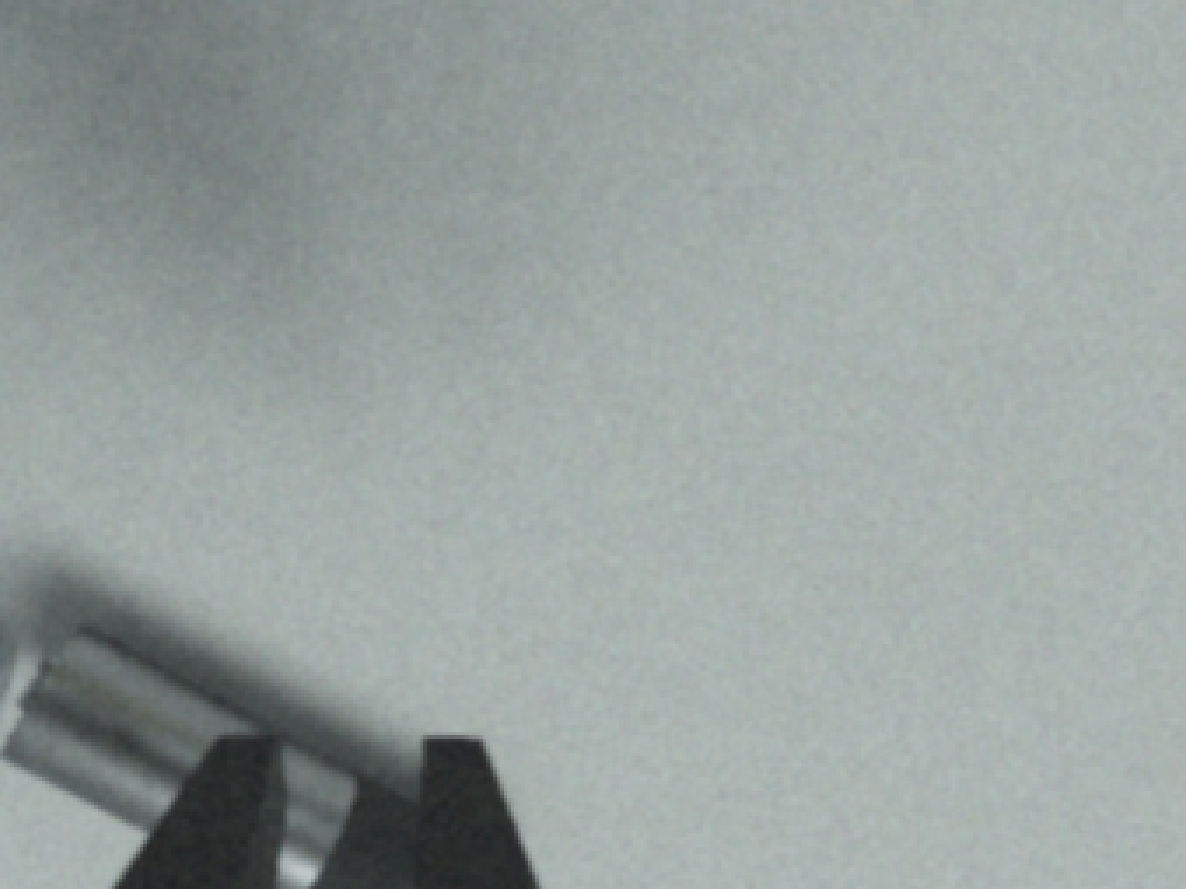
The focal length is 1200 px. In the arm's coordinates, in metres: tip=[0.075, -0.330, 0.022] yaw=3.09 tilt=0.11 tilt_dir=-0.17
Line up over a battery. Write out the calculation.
Battery: at (155, 736)
Going straight down, the gripper lands at: (423, 505)
Gap right in the picture ≈ -0.031 m
Gap up in the picture ≈ -0.026 m
Picture right, in the arm's axes = (cos(yaw), sin(yaw)) = (cos(3.09), sin(3.09)) = (-0.999, 0.052)
Picture up, in the arm's axes = (-sin(yaw), cos(yaw)) = (-0.052, -0.999)
Move = gap right * picture right + gap up * picture up = -0.031 * (-0.999, 0.052) + (-0.026) * (-0.052, -0.999) = (0.032, 0.024) m
Target = tip + move = (0.075, -0.330) + (0.032, 0.024) = (0.107, -0.306) m
Distance to move = sqrt(0.032^2 + 0.024^2) = 0.040 m
Lined up before moving (within 0.02 m)? 0.040 >= 0.02, so no
